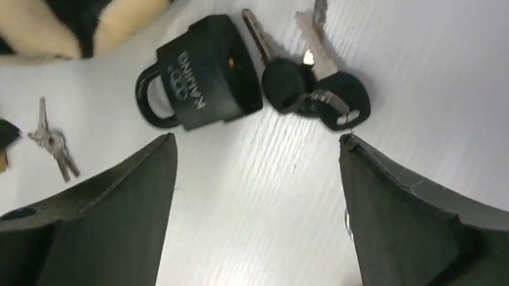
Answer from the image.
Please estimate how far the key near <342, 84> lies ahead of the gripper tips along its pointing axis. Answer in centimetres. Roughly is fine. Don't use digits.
four centimetres
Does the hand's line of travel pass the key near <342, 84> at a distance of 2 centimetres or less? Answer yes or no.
no
